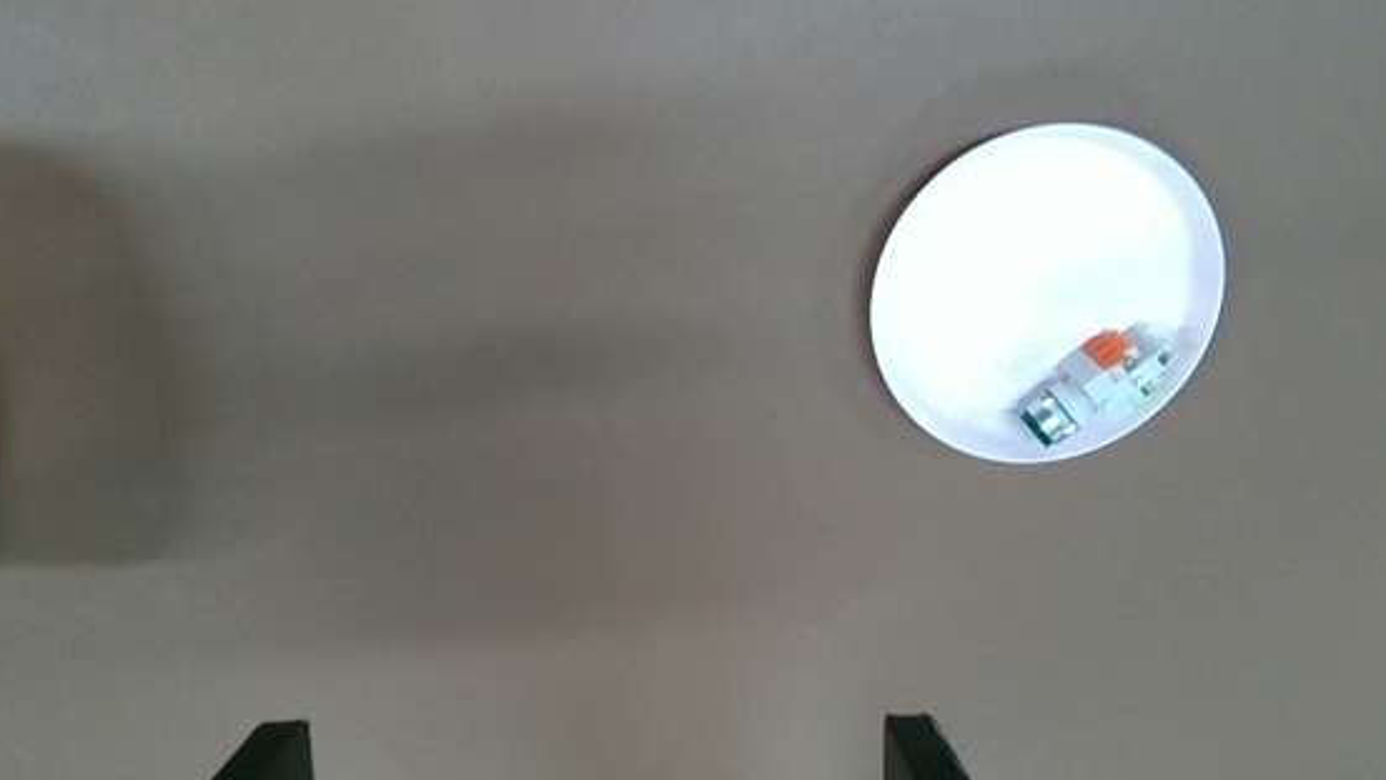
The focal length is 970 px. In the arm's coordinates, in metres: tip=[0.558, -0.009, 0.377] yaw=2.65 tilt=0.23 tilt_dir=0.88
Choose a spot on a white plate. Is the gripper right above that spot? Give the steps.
White plate: at (1061, 234)
Where the gripper would land: (666, 256)
Error right in the picture ≈ 0.208 m
Error up in the picture ≈ 0.013 m
Picture right, in the arm's axes = (cos(yaw), sin(yaw)) = (cos(2.65), sin(2.65)) = (-0.882, 0.472)
Picture up, in the arm's axes = (-sin(yaw), cos(yaw)) = (-0.472, -0.882)
Move = error right × picture right + error up × picture up = 0.208 × (-0.882, 0.472) + 0.013 × (-0.472, -0.882) = (-0.190, 0.087) m
Target = tip + move = (0.558, -0.009) + (-0.190, 0.087) = (0.368, 0.078) m
Length of the move = √((-0.190)² + 0.087²) = 0.209 m
Lined up (within 0.02 m)? 0.209 ≥ 0.02, so no
